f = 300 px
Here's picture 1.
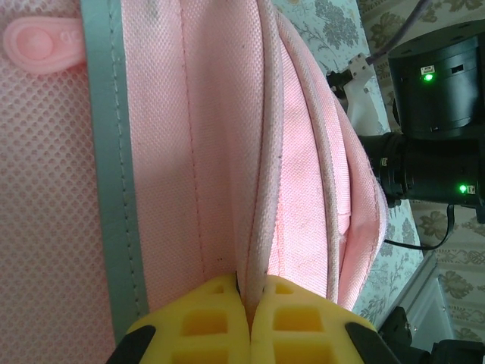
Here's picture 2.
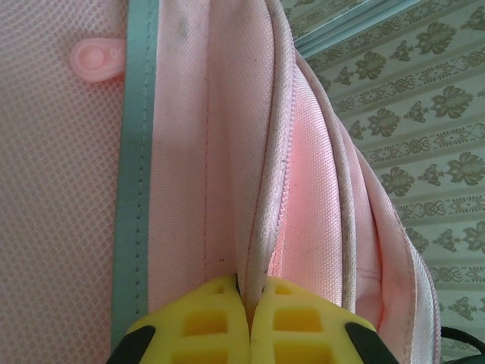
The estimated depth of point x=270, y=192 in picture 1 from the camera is 8 cm.
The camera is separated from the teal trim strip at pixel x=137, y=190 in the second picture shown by 10 cm.
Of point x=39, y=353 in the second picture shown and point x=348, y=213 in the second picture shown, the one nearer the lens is point x=39, y=353 in the second picture shown.
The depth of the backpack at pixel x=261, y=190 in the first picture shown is 8 cm.
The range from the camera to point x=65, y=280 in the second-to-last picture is 9 cm.
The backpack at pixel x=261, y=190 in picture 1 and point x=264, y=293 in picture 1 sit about 3 cm from each other.
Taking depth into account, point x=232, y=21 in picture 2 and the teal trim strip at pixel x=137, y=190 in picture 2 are 6 cm apart.
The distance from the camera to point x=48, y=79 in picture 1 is 9 cm.
